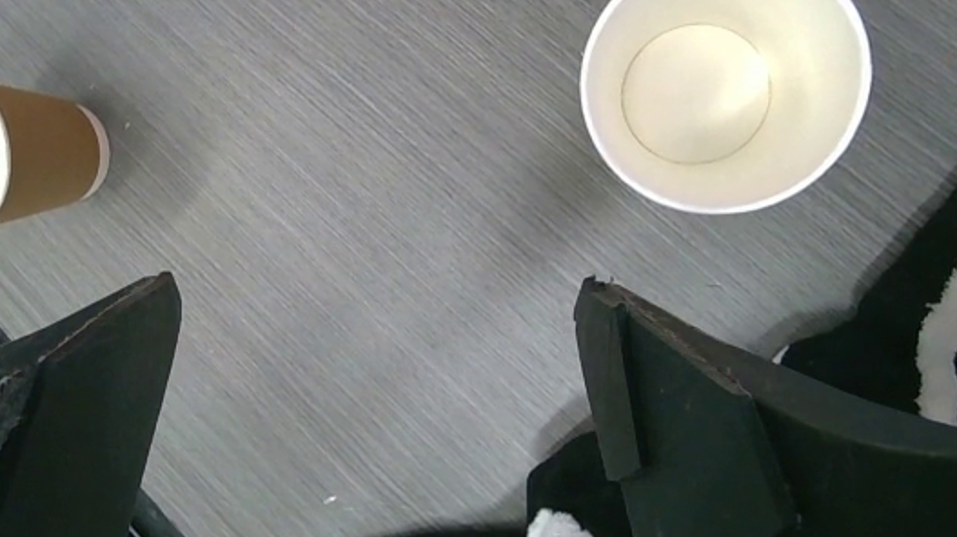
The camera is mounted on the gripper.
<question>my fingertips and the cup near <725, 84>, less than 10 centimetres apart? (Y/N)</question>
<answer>N.</answer>
